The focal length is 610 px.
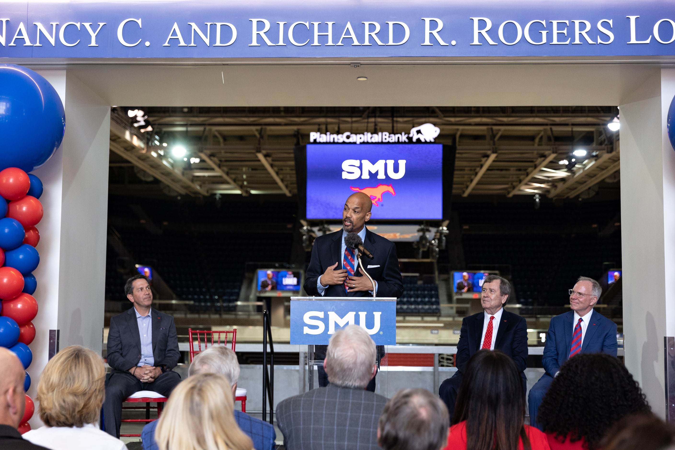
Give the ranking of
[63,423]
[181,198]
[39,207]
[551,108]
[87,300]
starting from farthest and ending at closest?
[181,198]
[551,108]
[87,300]
[39,207]
[63,423]

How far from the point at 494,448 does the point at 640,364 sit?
311cm

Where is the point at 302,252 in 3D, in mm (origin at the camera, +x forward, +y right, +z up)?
(22766, -1308, -1037)

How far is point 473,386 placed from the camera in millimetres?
2123

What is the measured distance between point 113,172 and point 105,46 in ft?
51.0

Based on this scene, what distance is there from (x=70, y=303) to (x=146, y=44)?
1.94 meters

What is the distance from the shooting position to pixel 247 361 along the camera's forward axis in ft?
33.1

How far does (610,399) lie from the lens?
7.02 ft

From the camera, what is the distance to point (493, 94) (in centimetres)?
492

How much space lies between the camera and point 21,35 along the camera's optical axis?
4.29 meters

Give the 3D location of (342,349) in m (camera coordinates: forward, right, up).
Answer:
(2.22, 0.02, -0.45)

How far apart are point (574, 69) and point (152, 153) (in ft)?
33.0

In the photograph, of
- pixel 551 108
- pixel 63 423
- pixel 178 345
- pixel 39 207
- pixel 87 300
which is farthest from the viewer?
pixel 551 108

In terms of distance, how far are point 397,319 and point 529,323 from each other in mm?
3328

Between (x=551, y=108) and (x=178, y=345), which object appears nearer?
(x=178, y=345)

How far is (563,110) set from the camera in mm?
10711

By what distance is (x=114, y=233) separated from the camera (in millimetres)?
18844

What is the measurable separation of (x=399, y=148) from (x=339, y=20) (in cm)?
366

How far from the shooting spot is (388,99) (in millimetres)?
5086

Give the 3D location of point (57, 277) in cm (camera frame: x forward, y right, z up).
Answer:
(431, -197, -37)

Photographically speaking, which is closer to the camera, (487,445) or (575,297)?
(487,445)

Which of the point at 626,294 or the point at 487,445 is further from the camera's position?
the point at 626,294

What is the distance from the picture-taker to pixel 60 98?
4414 mm
